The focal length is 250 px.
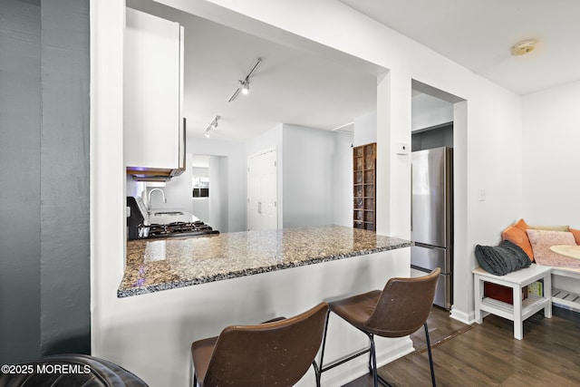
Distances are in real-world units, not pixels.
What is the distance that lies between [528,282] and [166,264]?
10.2 ft

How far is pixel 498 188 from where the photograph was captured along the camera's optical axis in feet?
9.52

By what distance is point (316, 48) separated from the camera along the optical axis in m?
1.64

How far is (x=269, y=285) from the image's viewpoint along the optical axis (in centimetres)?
143

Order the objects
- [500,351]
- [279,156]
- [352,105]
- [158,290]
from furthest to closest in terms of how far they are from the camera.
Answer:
[279,156], [352,105], [500,351], [158,290]

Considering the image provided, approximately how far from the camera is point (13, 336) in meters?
0.97

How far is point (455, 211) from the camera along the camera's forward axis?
2.64 m

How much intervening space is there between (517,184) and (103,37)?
14.0ft

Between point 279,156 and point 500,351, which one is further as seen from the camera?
point 279,156

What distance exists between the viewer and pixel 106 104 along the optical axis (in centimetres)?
101

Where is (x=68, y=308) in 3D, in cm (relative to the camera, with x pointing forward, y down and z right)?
(95, 44, -85)

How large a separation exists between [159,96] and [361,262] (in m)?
1.58

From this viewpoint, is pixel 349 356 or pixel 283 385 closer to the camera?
pixel 283 385

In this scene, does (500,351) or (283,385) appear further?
(500,351)

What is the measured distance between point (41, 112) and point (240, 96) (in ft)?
8.23

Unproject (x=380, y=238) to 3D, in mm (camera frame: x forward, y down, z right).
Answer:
(1673, 307, 611)

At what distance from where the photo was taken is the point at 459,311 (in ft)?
8.56

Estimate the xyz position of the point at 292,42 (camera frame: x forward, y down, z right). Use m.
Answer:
(1.58, -0.97, 0.01)

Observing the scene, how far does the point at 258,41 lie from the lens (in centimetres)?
204

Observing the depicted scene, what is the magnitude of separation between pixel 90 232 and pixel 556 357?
3272 mm

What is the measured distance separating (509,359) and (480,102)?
2424 mm

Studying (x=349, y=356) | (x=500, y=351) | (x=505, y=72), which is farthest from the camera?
(x=505, y=72)

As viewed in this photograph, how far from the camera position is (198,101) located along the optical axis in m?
3.41
